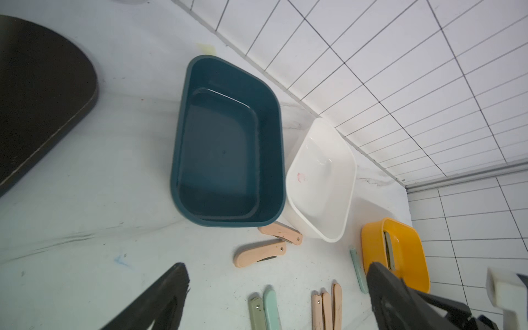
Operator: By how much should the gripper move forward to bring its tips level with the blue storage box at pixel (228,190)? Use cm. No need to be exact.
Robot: 19
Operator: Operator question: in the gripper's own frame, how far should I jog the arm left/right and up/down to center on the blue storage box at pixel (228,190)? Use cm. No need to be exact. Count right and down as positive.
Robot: (-7, 9)
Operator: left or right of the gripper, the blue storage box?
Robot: left
